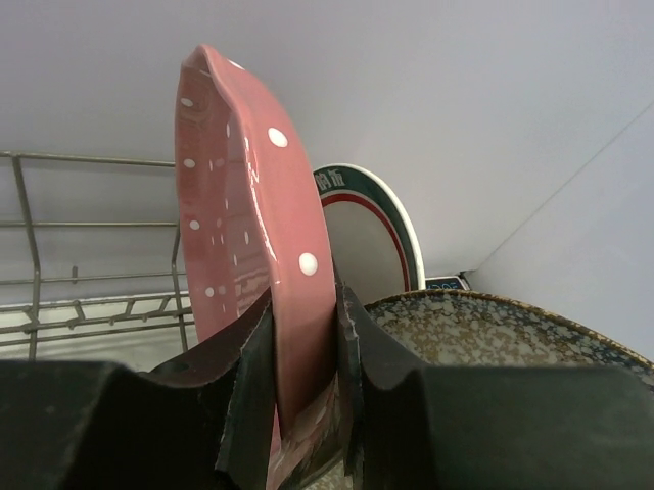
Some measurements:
(1) Looking at this photo, what's the depth of the spot at pixel [515, 234]? I need it in inches. Reply in plain English.
Solution: Approximately 22.9 in.
(2) How far is the spot at pixel [102, 25] from me, looking through this camera? I need it in inches. Reply in plain English.
Solution: Roughly 8.4 in.
(3) Verify: the spot at pixel [268, 379] has smaller depth from the camera than the spot at pixel [536, 290]. (yes/no)
Solution: yes
(4) is the camera less than 7 in away from the spot at pixel [9, 312]
(yes/no)
Solution: no
